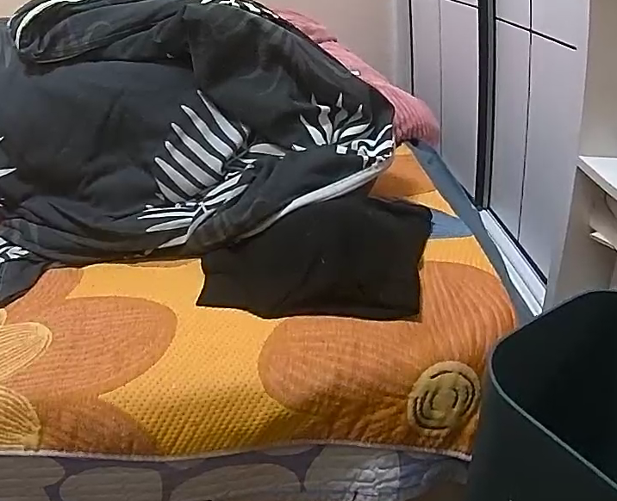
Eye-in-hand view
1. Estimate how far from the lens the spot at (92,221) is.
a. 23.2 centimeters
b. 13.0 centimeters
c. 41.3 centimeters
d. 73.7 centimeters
d. 73.7 centimeters
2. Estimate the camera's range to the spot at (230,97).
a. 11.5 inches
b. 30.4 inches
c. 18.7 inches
b. 30.4 inches
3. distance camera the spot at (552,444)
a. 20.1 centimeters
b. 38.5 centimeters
b. 38.5 centimeters
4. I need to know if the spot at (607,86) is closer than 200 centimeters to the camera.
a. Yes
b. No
a. Yes
